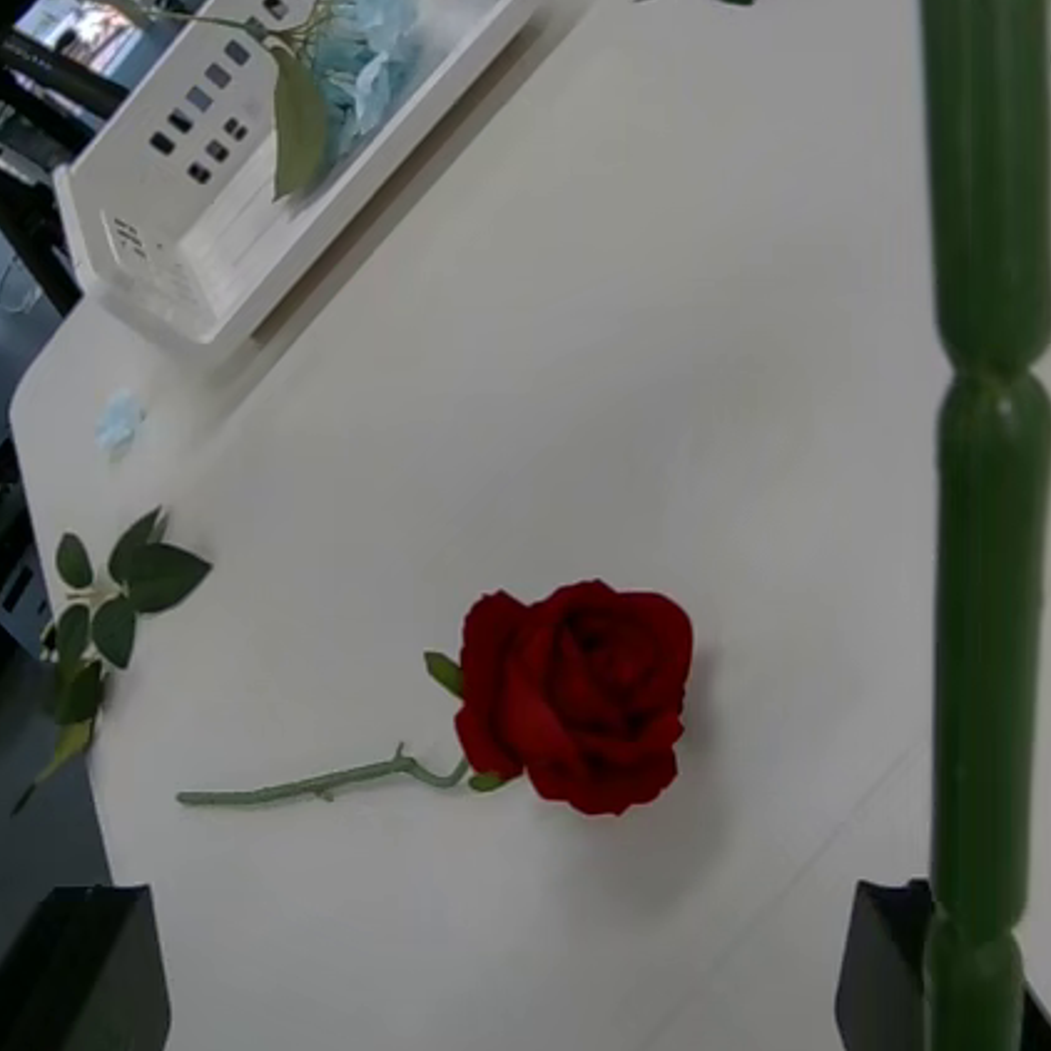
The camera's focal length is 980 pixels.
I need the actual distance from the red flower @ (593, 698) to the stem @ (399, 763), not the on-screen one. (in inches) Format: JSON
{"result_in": 5.6}
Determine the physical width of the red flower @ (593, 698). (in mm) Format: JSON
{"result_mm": 78}
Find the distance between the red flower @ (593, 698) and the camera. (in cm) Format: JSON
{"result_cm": 32.7}
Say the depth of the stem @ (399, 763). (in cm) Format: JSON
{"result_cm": 43.4}
